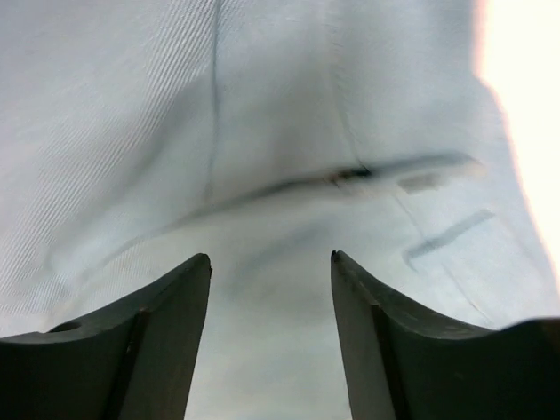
Where along the depth axis is the cloth at pixel (264, 158), counting from the camera in inches?
=> 6.9 inches
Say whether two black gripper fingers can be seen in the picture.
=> Yes, two black gripper fingers are visible.
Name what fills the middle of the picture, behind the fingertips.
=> It is a piece of light blue-grey fabric, possibly a garment, with seams or creases.
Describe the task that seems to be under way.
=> The gripper seems to be handling fabric, perhaps to pick it up or fold it.
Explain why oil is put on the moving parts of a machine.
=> Oil reduces friction between the parts, so they move smoothly and wear out more slowly.
